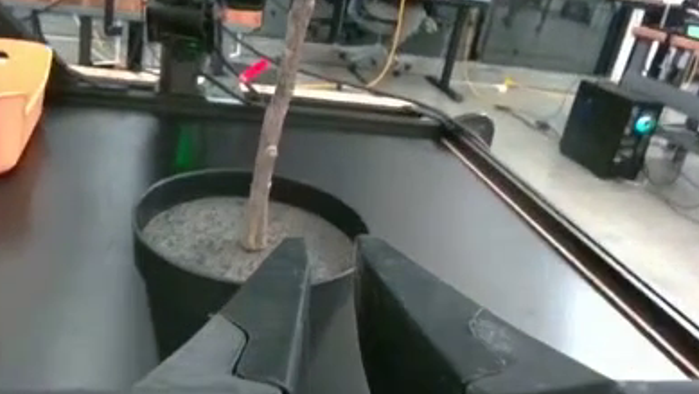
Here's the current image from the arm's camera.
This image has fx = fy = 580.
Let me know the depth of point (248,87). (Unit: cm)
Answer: around 76.0 cm
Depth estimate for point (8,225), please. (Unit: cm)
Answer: around 40.2 cm
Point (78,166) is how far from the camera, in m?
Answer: around 0.512 m
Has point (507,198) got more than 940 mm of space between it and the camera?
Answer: nope
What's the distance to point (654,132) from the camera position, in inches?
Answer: around 143.9 in
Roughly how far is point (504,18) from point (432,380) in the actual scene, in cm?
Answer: around 500.4 cm
